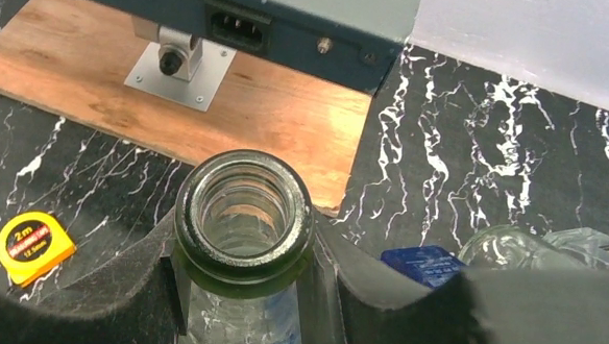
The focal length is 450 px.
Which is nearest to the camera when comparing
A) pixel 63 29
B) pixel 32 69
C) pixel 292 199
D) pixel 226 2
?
pixel 292 199

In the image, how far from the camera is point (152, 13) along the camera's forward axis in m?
0.209

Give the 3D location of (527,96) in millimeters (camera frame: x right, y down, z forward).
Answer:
(282, -98, 608)

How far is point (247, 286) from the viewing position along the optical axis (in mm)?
112

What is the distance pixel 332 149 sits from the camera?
0.498 metres

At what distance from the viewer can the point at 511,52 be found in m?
0.605

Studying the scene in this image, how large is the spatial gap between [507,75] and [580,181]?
16.0 centimetres

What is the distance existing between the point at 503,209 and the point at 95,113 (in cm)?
45.3

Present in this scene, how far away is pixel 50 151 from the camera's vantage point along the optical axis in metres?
0.444

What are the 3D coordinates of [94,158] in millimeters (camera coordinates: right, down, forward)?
(-220, -13, 450)

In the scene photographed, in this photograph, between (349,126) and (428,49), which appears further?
(428,49)

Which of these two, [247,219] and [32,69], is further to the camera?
[32,69]

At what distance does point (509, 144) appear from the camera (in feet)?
1.845

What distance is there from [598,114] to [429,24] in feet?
0.795

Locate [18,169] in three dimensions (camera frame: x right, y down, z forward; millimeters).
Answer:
(-291, -2, 428)

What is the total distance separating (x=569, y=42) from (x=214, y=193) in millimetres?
591

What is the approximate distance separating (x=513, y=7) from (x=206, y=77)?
371 mm

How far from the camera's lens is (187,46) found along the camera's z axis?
456mm

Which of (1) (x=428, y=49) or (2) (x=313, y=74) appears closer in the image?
(2) (x=313, y=74)

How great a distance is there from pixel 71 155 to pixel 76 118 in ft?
0.140

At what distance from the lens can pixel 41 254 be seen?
0.376m

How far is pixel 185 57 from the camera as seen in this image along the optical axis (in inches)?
18.22

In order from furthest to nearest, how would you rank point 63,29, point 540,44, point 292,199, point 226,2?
point 540,44 → point 63,29 → point 226,2 → point 292,199
